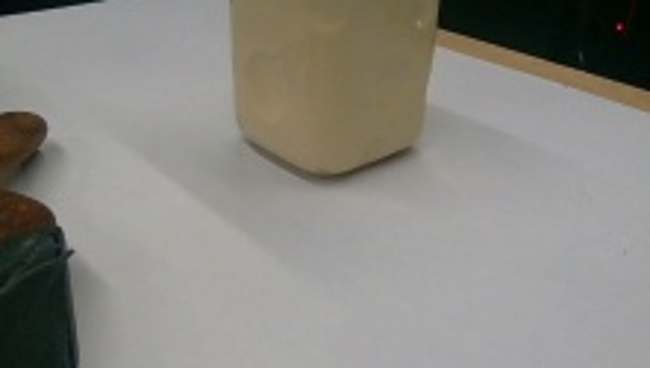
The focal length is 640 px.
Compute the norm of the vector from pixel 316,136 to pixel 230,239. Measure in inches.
I'd say 2.6 inches.

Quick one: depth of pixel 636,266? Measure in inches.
Looks like 10.4 inches.

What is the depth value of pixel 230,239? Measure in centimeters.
About 27.0 centimeters from the camera.

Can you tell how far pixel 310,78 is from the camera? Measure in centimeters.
Depth: 28.7 centimeters.

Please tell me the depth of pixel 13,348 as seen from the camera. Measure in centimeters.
About 7.4 centimeters from the camera.

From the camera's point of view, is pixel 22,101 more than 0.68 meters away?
No

